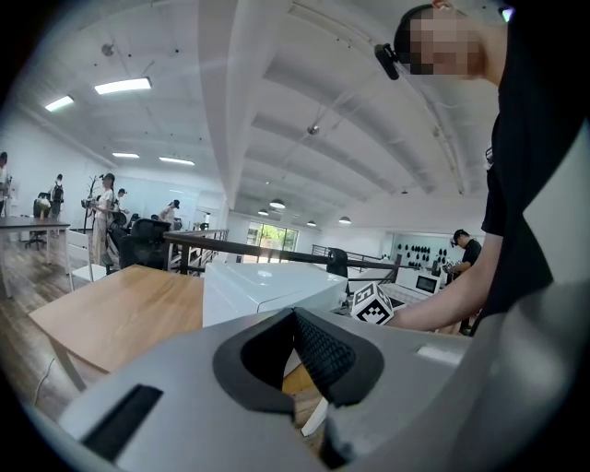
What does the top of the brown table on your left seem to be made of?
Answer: Wood or a wood-look laminate
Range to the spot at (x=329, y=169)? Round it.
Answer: 4.5 meters
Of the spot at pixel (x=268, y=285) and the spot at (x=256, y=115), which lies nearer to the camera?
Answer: the spot at pixel (x=268, y=285)
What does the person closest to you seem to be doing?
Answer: They seem to be reaching out over the work area with a device that carries a black-and-white marker cube.
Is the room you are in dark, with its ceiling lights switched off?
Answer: No, the room is bright and several ceiling lights are on.
